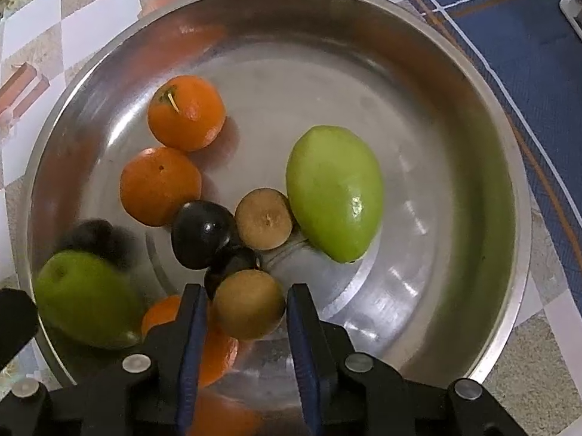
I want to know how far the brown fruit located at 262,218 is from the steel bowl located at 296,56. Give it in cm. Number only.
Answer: 9.3
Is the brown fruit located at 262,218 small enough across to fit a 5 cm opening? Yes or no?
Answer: Yes.
